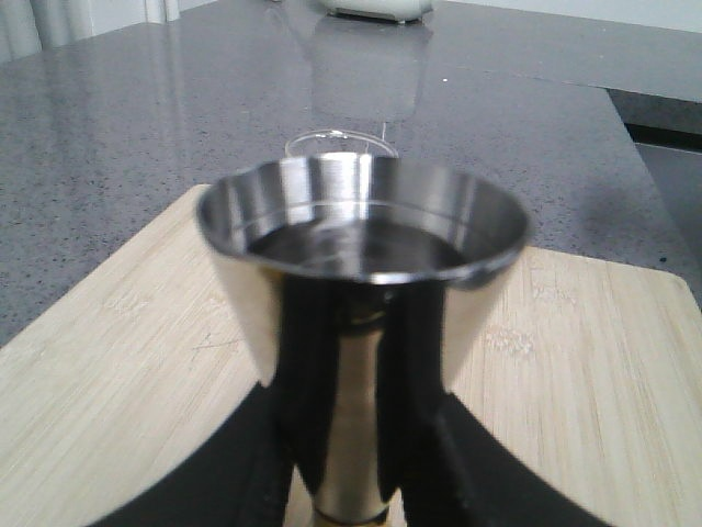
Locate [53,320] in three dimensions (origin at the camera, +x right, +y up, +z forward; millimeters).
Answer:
(-119, -31, 218)

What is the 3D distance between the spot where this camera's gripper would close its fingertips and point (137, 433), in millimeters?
97

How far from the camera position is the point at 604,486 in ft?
0.57

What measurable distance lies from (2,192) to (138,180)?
7.8cm

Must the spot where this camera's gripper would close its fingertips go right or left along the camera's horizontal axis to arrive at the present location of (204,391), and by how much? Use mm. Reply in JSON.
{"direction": "left", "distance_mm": 52}

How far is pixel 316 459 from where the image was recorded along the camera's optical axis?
3.26 inches

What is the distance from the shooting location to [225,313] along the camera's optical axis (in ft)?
0.76

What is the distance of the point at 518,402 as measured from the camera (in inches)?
7.97

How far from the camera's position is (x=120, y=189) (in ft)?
1.16

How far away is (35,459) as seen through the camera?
0.17m

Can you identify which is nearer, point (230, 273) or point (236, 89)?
point (230, 273)

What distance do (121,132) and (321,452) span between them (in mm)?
413

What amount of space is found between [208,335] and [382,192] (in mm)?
145

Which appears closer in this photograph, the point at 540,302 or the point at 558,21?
the point at 540,302

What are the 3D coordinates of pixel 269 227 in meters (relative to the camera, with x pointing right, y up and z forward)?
(-0.014, 0.002, 0.093)

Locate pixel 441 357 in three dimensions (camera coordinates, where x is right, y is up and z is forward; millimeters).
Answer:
(11, -15, 69)

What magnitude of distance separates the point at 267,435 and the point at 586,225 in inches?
13.07

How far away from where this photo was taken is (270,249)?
0.302 ft

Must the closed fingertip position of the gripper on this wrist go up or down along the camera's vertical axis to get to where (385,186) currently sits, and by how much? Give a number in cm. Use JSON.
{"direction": "up", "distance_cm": 4.3}

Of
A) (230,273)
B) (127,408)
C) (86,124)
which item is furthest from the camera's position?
(86,124)

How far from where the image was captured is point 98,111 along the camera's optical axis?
466mm

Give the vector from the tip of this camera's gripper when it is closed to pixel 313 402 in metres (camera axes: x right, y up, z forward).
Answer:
(-0.005, 0.012, -0.045)

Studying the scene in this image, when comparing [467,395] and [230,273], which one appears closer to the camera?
[230,273]

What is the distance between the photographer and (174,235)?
278 mm

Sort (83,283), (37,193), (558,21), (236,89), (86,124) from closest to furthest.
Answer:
(83,283), (37,193), (86,124), (236,89), (558,21)

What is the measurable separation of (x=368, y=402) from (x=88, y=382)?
158 millimetres

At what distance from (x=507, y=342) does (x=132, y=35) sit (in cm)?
66.3
